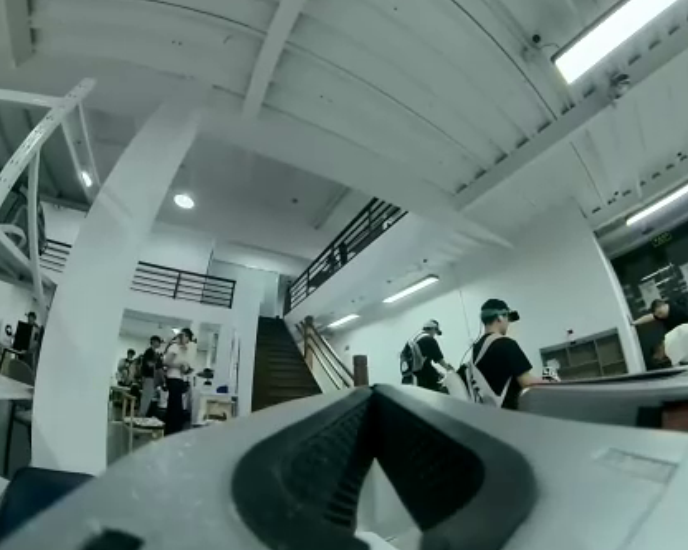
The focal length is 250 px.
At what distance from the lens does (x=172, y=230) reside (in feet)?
19.609

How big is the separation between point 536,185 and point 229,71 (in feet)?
9.589

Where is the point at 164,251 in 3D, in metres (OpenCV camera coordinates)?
(-4.612, -0.564, 5.739)

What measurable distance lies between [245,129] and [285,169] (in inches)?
159.11

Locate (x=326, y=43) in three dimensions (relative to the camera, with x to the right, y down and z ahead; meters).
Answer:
(-0.128, -1.343, 1.135)

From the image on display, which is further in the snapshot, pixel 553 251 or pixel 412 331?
pixel 412 331

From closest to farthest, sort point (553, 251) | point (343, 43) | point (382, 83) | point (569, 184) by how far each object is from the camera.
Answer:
point (343, 43), point (382, 83), point (569, 184), point (553, 251)

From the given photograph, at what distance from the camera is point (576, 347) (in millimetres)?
1964

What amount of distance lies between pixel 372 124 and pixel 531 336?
283.3 cm

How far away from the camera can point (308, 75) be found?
51.68 inches

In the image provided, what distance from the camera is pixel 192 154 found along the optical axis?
178.81 inches

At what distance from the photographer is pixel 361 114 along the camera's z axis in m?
1.578

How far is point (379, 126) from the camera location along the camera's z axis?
1662 mm

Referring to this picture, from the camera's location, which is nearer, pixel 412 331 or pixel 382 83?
pixel 382 83

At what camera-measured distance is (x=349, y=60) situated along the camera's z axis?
122.5 cm

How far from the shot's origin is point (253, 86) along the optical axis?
1.240 m

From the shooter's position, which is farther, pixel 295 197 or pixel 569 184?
pixel 295 197

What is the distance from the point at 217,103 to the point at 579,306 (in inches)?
147.08

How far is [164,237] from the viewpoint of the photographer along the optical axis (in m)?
5.827

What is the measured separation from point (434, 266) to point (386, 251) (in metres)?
1.002

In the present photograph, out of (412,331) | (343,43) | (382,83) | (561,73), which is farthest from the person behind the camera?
(412,331)

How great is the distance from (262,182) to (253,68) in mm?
4487

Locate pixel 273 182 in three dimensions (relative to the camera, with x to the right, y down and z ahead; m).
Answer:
(-1.644, -2.130, 5.501)
